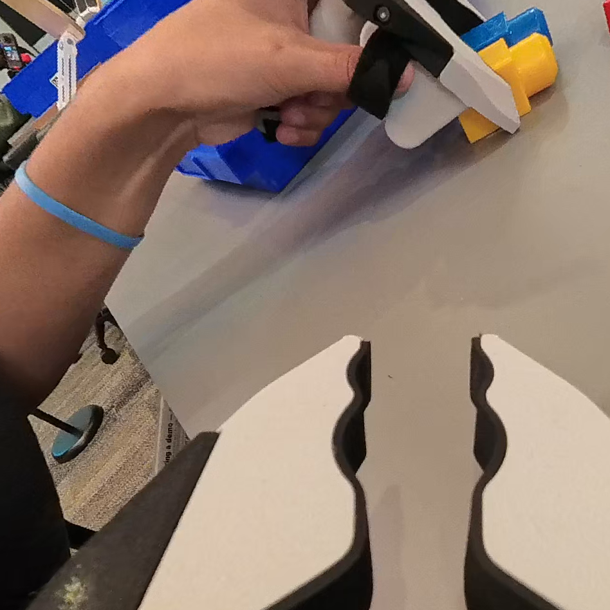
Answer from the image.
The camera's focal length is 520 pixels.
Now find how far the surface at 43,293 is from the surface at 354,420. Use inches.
11.2 in
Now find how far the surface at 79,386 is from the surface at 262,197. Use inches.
91.5 in
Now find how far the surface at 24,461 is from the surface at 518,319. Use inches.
12.0 in
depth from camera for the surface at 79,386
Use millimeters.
2542 mm
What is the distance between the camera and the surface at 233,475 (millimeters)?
86 mm
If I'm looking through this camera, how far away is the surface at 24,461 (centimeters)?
34.6 cm
